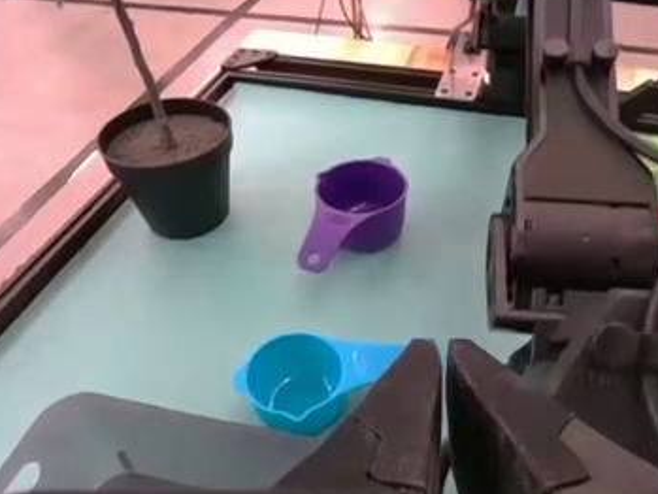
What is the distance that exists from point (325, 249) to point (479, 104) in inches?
13.43

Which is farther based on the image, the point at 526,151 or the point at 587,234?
the point at 526,151

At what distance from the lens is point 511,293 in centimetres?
24.8

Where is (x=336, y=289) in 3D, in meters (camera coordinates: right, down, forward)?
(0.008, 0.038, 0.543)

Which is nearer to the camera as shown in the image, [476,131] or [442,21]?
[476,131]

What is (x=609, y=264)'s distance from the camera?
0.779 ft

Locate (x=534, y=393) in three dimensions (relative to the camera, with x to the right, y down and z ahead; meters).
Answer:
(0.027, 0.020, 0.079)

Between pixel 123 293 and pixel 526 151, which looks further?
pixel 123 293

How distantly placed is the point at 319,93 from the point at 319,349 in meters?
0.447

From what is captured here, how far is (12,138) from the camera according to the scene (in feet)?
8.218

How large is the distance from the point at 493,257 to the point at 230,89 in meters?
0.639

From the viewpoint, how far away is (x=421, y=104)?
767 mm

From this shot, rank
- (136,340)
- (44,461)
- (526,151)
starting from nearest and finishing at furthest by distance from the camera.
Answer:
(526,151) < (44,461) < (136,340)

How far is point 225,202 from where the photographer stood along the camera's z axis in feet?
2.011

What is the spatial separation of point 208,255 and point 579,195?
0.400m

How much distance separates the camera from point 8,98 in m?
2.744

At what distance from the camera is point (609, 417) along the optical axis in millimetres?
165

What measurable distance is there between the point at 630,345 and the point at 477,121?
599 millimetres

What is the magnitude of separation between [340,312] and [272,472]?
171 mm

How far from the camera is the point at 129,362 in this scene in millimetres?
499

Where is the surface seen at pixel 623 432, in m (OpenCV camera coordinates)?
(0.083, 0.052, 0.163)

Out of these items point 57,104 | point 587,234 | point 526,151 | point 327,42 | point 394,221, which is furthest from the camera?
point 57,104

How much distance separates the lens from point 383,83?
0.797 m
